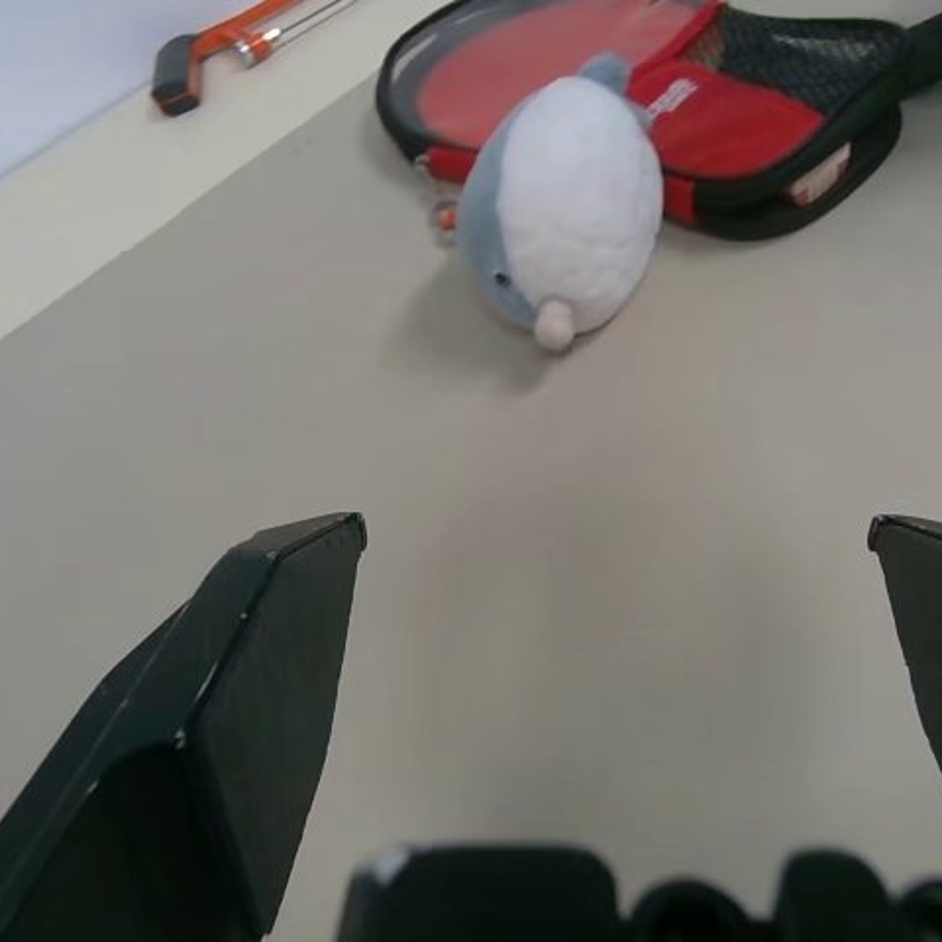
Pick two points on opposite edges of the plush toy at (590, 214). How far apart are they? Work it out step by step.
Real size ≈ 6.7 cm
Endpoints: (495, 129), (647, 266)
Size in pixels = √((647 - 495)² + (266 - 129)²) = 205 px
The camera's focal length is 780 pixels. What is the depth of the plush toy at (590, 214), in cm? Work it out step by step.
Depth = focal length · real size / size in pixels = 780 · 6.7 / 205 = 25.5 cm
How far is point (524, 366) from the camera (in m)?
0.273
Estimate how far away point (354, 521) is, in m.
0.103
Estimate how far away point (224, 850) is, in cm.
6.3
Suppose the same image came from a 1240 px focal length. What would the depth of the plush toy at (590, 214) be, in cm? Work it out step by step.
Depth = focal length · real size / size in pixels = 1240 · 6.7 / 205 = 40.5 cm
